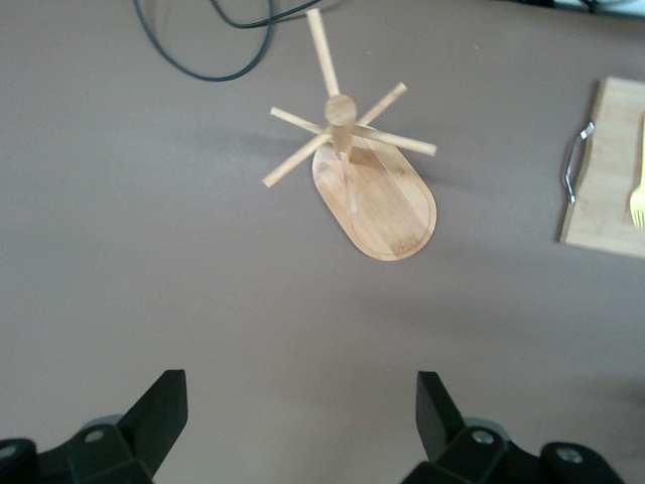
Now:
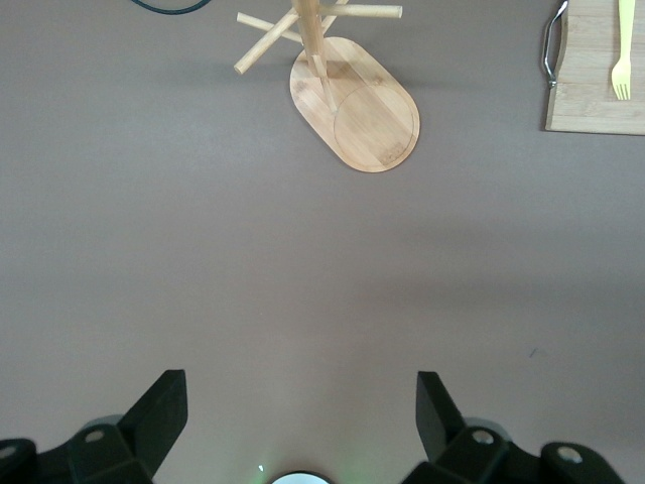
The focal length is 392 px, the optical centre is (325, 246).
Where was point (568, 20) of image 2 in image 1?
[593, 142]
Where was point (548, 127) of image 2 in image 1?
[563, 240]
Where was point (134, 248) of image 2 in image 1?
[133, 299]
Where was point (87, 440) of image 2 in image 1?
on the gripper
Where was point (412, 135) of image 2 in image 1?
[427, 230]
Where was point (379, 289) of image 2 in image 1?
[374, 375]
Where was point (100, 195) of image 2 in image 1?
[107, 242]
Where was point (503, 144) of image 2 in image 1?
[516, 250]
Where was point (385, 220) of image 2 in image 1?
[389, 307]
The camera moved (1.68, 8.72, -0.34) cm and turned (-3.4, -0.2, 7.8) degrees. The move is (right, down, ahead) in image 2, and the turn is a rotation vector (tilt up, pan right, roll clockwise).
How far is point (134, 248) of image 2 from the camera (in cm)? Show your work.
Same point in image 1: (133, 299)
Lens distortion: small
Corrected for the turn = (133, 299) rotated by (3.4, 0.2, -7.8) degrees = (144, 301)
Parallax in y = 301 - 248 = 53 px
Pixels from centre = 301 - 246 = 55 px
Depth = (focal length · move down - pixels from centre · move ahead) / parallax = (392 · 8.72 - 55 · (-0.34)) / 53 = (3418.24 - (-18.7)) / 53 = 3436.94 / 53 = 64.8 cm
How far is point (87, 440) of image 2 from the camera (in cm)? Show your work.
Same point in image 1: it moves with the camera, so can't triangulate
Estimated depth ≈ 10.2 cm
